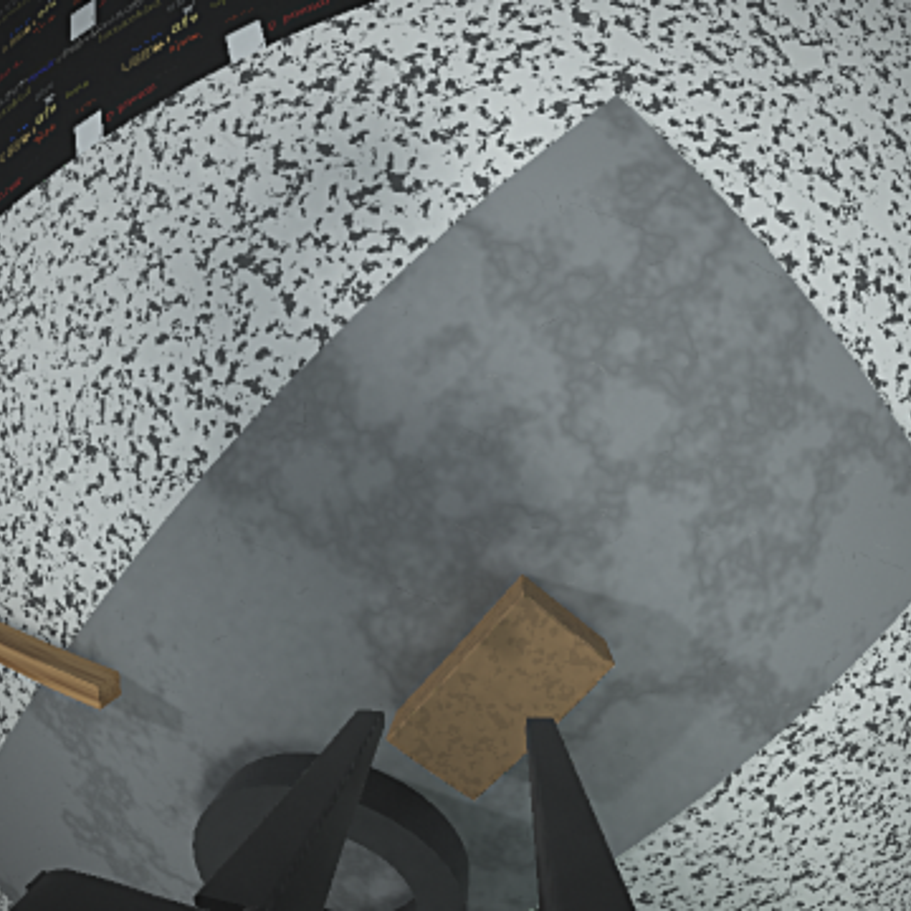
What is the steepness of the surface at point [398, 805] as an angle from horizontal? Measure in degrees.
89
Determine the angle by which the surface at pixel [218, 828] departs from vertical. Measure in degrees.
90
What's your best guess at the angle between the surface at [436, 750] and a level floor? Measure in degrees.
0
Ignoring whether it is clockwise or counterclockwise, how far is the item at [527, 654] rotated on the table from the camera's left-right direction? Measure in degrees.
50
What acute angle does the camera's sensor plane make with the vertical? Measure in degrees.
83
